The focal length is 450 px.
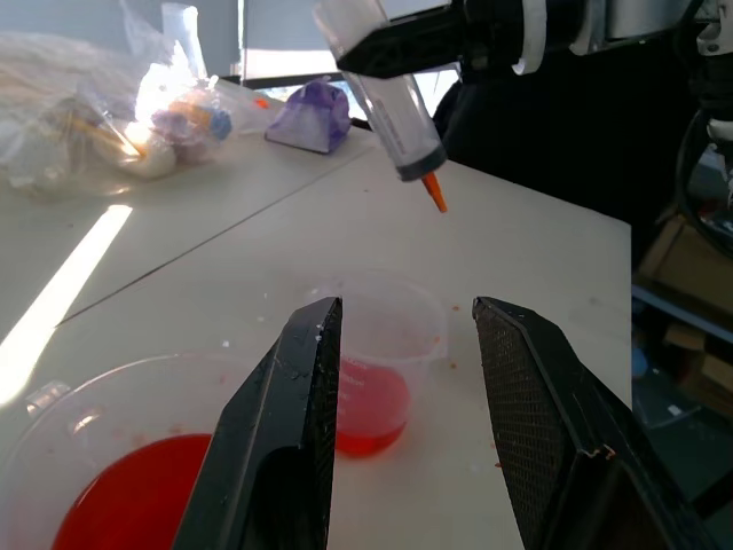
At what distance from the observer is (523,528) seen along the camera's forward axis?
0.072m

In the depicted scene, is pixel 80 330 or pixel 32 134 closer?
pixel 80 330

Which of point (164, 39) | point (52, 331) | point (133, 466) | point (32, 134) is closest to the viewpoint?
point (133, 466)

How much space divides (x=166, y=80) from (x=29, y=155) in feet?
0.634

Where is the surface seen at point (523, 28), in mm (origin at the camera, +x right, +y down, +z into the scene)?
(84, -134, 239)

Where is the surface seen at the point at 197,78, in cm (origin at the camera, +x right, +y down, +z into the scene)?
(-24.6, -28.9, 64.8)

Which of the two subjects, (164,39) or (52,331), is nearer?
(52,331)

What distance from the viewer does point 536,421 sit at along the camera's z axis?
0.225 feet

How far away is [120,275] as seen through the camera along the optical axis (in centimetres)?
37.5

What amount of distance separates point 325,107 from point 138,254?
368mm

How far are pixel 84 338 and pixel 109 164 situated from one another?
0.772 ft

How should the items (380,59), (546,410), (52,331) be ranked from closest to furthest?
(546,410) < (380,59) < (52,331)

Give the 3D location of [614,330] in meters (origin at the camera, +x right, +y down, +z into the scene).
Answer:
(0.237, 0.051, 0.431)

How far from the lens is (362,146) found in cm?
70.9

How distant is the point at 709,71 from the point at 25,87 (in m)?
0.592

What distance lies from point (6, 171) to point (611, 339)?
2.043 ft

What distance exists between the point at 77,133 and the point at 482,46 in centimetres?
41.5

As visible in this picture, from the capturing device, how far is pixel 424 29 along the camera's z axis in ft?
0.781

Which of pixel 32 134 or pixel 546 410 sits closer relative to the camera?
pixel 546 410

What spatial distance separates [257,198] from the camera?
1.701 ft

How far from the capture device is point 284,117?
2.074 feet

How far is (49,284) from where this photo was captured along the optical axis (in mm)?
353

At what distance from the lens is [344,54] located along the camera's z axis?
24.4cm
